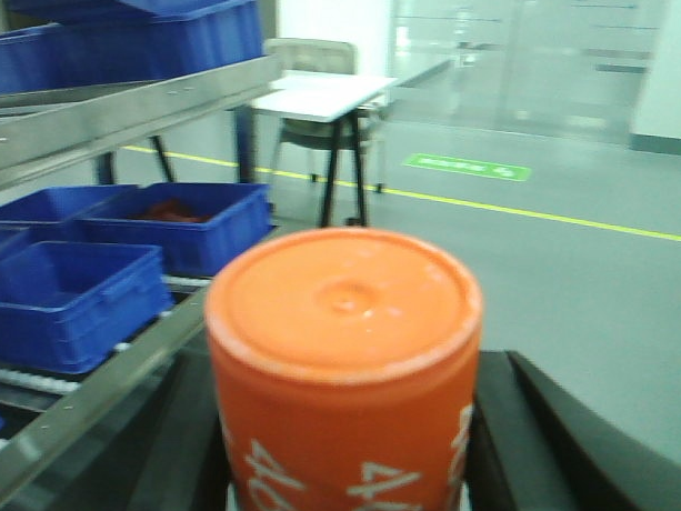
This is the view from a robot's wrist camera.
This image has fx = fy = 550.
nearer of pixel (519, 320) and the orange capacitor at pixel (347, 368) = the orange capacitor at pixel (347, 368)
